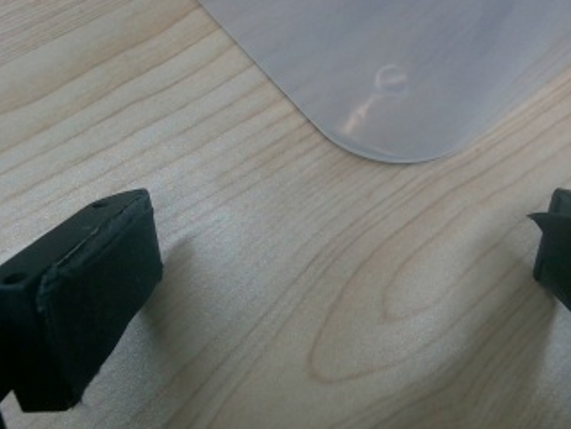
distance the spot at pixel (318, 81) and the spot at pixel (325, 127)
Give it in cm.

1.7 centimetres

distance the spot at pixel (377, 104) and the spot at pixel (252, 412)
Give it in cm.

8.7 centimetres

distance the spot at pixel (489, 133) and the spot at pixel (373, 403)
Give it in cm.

8.0 centimetres

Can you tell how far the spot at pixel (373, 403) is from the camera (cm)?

8.4 centimetres

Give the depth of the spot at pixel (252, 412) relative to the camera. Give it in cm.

8.5 centimetres

